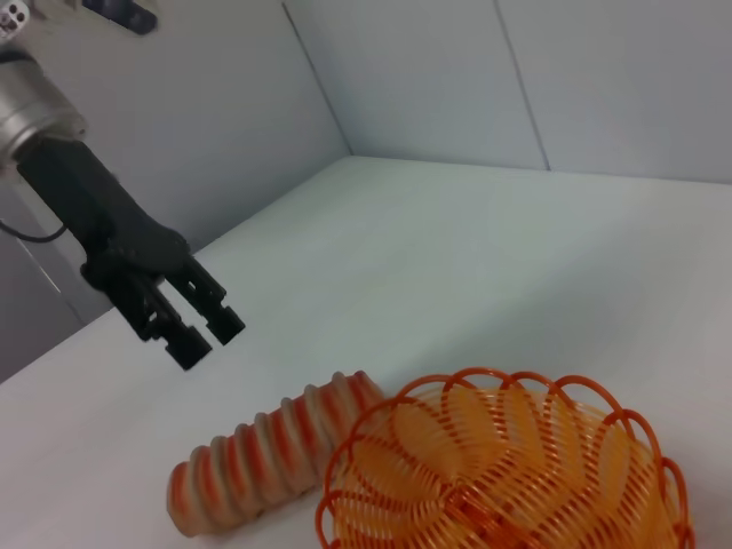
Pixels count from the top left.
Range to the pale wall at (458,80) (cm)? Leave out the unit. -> 68.7
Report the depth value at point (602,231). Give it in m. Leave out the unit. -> 0.522
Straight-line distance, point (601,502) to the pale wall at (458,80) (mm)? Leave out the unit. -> 482
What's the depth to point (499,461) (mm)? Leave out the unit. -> 354
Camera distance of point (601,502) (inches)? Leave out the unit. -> 12.0
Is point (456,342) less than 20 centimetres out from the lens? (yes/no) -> no
